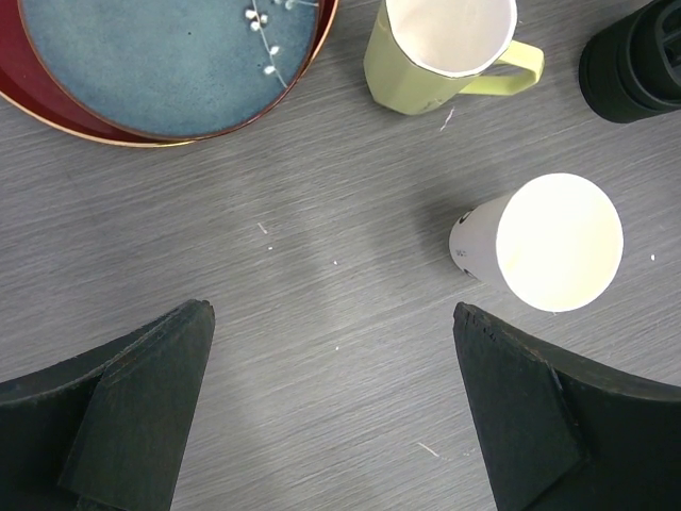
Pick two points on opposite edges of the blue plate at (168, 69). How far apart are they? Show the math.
Actual size: about 18.0 cm
Edges: (47, 69), (301, 69)
Apparent size = 301 - 47 = 254 px
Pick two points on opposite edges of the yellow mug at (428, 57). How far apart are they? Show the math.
Actual size: about 11.8 cm
Edges: (365, 57), (543, 57)
Apparent size = 543 - 365 = 178 px
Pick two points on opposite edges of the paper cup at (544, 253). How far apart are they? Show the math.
Actual size: about 8.3 cm
Edges: (514, 192), (571, 309)
Apparent size = sqrt((571 - 514)^2 + (309 - 192)^2) = 130 px
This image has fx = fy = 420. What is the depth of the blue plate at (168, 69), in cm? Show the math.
Depth = focal length * actual size / apparent size = 420 * 18.0 / 254 = 29.8 cm
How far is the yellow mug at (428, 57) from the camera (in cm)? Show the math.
Depth = focal length * actual size / apparent size = 420 * 11.8 / 178 = 27.8 cm
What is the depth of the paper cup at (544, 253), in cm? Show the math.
Depth = focal length * actual size / apparent size = 420 * 8.3 / 130 = 26.8 cm
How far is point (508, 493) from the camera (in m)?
0.104
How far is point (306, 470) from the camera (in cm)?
35.6
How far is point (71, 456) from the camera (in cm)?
7.1
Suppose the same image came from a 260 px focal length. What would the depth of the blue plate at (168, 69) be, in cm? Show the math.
Depth = focal length * actual size / apparent size = 260 * 18.0 / 254 = 18.4 cm
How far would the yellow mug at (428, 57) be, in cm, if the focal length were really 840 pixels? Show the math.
Depth = focal length * actual size / apparent size = 840 * 11.8 / 178 = 55.7 cm
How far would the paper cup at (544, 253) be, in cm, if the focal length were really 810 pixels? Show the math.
Depth = focal length * actual size / apparent size = 810 * 8.3 / 130 = 51.7 cm
